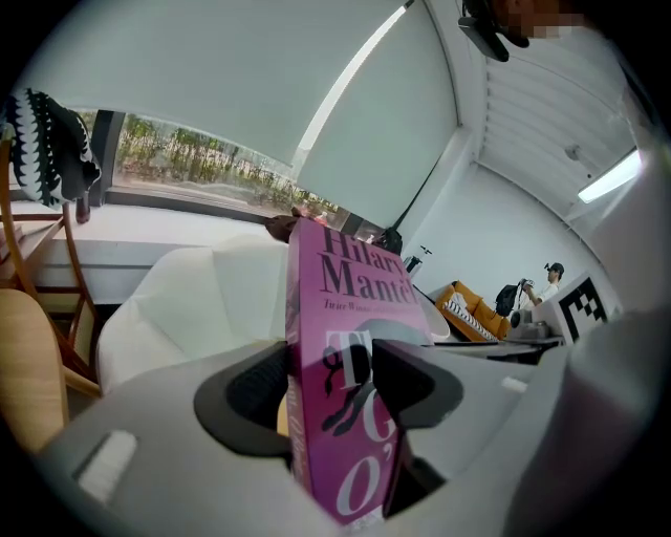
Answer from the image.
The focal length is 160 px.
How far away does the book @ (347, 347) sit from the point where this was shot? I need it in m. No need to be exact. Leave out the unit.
0.10
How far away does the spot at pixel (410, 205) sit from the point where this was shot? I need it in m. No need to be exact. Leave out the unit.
1.98
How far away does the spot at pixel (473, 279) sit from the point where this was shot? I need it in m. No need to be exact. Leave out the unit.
2.30
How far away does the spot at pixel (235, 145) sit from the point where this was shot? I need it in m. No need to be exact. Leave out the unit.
0.49
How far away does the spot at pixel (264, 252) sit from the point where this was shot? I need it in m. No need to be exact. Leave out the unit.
0.54
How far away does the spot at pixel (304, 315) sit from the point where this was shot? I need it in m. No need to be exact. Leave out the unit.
0.10
